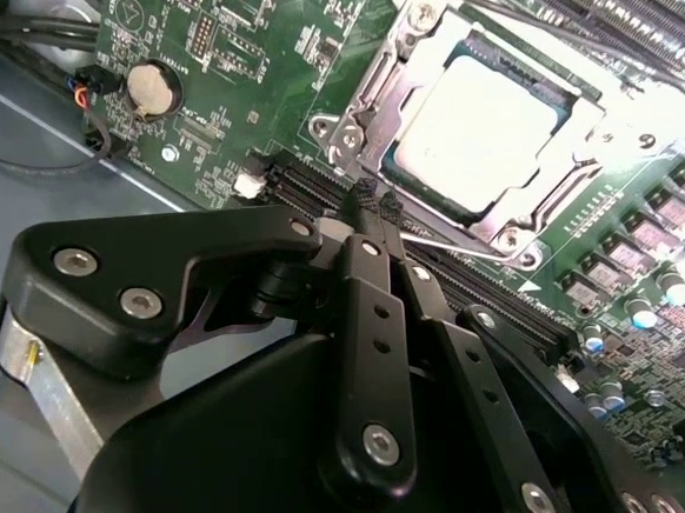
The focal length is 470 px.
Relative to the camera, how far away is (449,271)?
19.1 centimetres

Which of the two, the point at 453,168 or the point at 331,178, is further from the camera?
the point at 331,178

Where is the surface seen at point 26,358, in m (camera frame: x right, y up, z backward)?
(-0.049, -0.016, -0.070)

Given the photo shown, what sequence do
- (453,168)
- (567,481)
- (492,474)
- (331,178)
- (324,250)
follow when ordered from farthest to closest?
(331,178) > (453,168) > (324,250) > (567,481) > (492,474)

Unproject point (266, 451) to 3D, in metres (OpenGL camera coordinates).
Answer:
(-0.010, -0.026, -0.062)

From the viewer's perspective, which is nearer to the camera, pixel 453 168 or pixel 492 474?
pixel 492 474

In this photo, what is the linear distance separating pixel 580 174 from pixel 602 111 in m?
0.02

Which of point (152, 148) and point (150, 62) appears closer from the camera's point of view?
point (150, 62)

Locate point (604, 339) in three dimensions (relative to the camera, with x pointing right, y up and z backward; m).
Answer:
(0.104, -0.033, -0.188)

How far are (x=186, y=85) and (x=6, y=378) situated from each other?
0.455ft

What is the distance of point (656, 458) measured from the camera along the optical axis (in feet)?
0.70

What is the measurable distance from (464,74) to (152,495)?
0.462 ft

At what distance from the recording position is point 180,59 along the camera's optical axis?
0.18 m

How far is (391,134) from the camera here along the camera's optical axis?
0.535 feet

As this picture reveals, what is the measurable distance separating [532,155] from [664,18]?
5.0 centimetres

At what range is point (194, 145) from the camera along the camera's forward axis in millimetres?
194

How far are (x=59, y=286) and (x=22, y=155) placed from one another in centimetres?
15.4

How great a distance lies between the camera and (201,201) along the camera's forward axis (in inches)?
8.19

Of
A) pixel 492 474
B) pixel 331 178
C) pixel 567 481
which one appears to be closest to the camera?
pixel 492 474

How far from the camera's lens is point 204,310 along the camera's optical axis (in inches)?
3.77

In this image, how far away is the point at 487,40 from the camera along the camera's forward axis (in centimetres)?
14.3

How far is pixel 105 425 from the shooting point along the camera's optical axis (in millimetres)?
62

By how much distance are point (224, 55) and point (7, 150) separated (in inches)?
3.75
